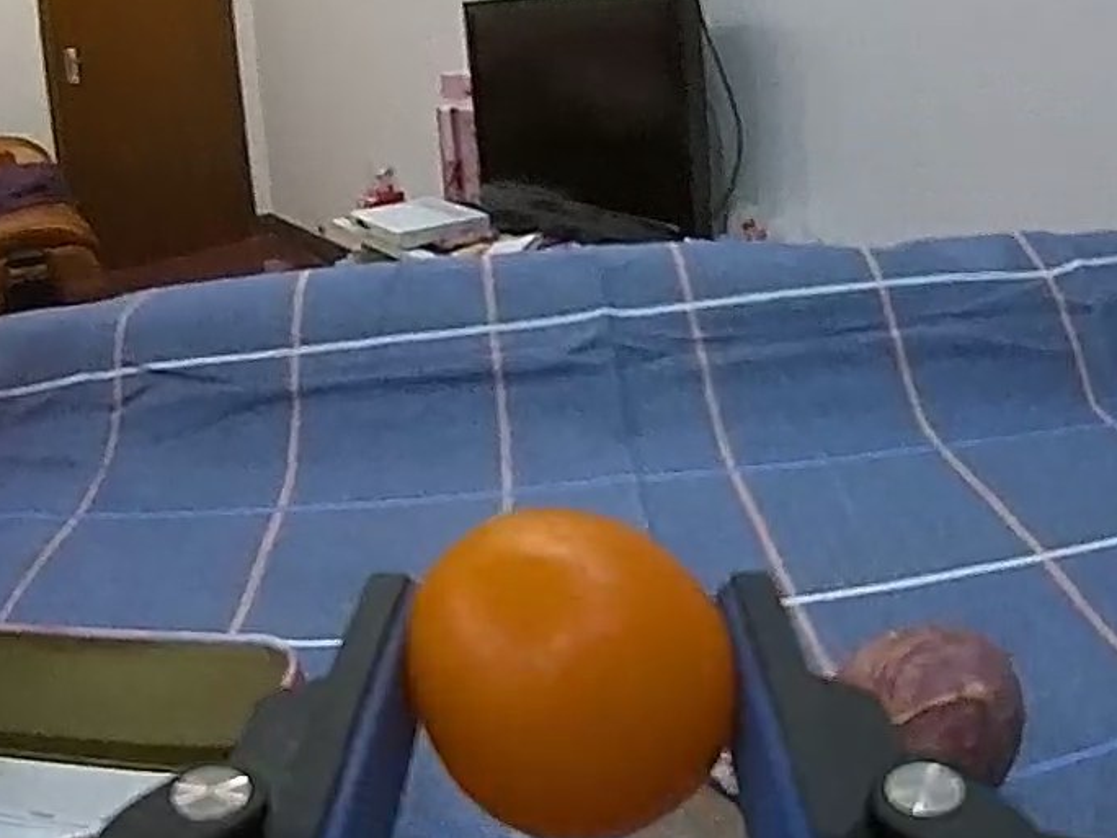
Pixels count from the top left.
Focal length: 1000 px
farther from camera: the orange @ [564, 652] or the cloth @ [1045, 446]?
The more distant is the cloth.

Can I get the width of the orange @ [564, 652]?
My estimate is 0.034 meters.

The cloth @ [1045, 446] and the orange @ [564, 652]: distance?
I get 0.351 meters.

